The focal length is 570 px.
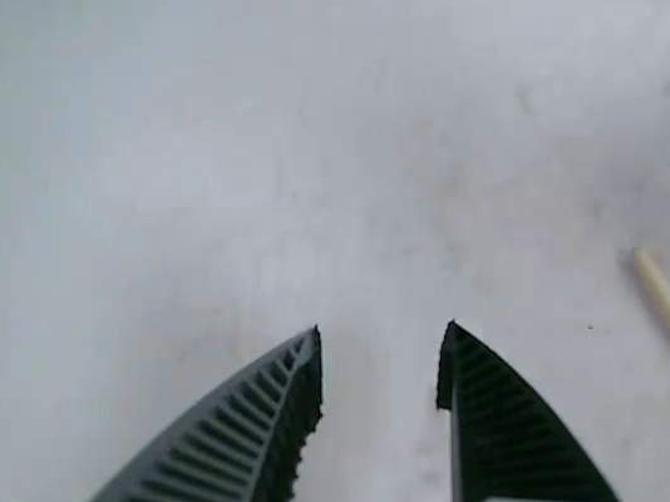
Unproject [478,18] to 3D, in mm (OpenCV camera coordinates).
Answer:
(62, -100, 240)

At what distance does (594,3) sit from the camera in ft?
0.746

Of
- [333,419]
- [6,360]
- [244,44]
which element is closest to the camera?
[333,419]

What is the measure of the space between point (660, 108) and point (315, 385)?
164 mm

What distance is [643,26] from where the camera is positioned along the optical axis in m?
0.217

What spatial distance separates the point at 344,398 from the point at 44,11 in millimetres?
280

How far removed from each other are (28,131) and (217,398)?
235mm

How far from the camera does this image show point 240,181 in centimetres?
23.5

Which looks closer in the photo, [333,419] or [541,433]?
[541,433]

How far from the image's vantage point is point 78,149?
26.7 centimetres

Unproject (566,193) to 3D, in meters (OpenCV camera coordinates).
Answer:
(0.081, -0.020, 0.196)

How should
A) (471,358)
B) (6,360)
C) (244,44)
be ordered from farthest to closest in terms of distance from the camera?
(244,44) > (6,360) > (471,358)

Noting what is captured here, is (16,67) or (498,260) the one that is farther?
(16,67)

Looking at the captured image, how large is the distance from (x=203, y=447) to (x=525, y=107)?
177 mm

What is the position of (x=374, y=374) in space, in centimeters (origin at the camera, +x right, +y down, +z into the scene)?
(1.3, 4.1, 18.7)

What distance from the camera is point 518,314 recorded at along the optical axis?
0.183m

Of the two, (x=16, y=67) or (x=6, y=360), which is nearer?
(x=6, y=360)

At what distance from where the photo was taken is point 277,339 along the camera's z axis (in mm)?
201

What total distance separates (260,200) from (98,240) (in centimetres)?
7.2

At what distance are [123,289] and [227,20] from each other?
0.141m

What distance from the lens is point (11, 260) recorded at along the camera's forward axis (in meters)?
0.249

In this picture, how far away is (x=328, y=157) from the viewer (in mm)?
229

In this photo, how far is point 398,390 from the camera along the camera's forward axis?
183 mm
